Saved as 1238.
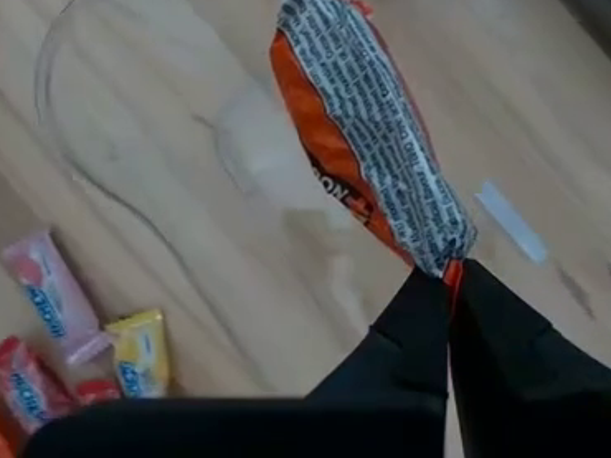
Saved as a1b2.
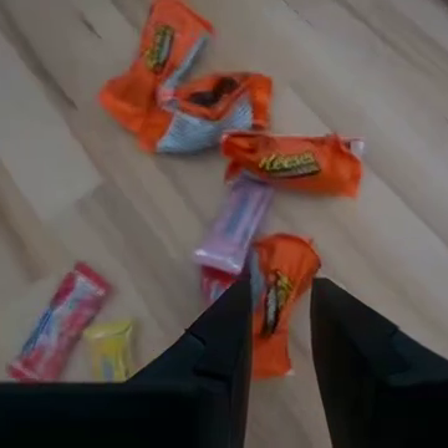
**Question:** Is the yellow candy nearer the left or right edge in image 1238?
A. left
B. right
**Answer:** A.

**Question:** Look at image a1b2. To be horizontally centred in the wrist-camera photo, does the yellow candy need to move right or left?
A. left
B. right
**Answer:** B.

